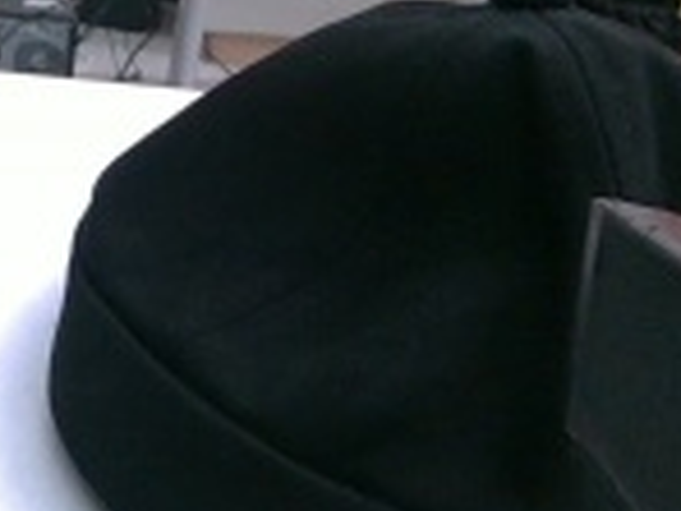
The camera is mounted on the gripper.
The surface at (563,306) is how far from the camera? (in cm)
Approx. 19.4 centimetres
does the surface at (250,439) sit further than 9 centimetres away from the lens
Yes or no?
Yes
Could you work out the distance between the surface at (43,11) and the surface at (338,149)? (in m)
Approx. 1.569 metres
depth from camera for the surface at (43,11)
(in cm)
Approx. 164.5 centimetres
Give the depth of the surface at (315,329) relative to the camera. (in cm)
Approx. 20.2 centimetres
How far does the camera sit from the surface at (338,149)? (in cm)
Approx. 21.4 centimetres
